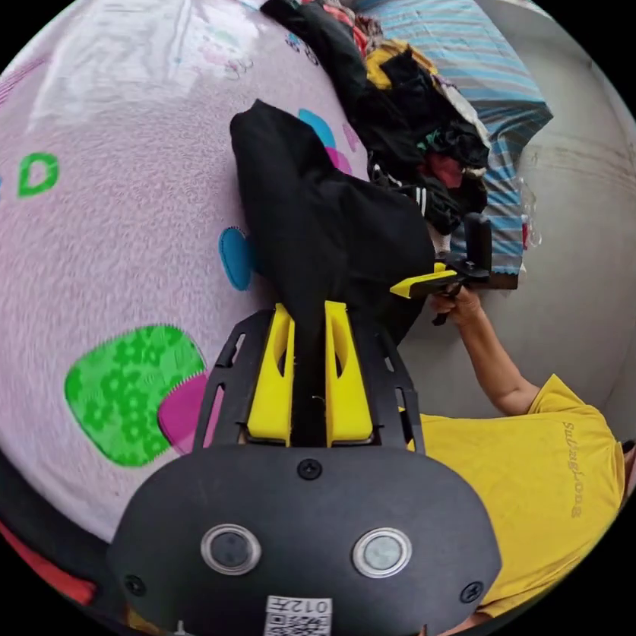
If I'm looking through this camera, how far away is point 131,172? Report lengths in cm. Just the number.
12.3
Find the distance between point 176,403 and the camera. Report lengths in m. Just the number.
0.186
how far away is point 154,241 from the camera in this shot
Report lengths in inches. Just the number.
6.3
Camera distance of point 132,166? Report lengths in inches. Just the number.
4.8
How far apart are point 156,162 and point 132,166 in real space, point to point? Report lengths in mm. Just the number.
26
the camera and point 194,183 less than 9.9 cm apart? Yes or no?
No.
